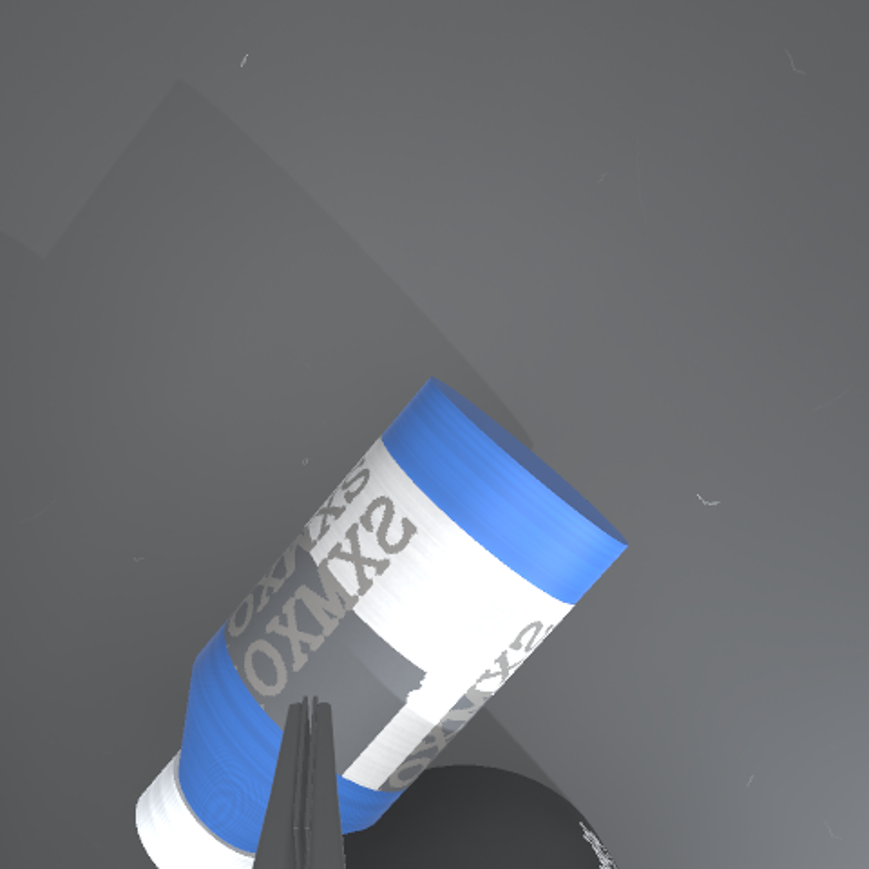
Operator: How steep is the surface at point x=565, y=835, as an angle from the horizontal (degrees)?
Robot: 84 degrees
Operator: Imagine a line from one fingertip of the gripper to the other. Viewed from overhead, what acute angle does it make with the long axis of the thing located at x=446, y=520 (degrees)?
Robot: 49 degrees
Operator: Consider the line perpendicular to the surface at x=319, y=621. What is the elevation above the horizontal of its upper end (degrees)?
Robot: 53 degrees
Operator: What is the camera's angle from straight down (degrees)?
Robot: 13 degrees
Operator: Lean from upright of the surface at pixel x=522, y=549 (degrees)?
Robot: 83 degrees
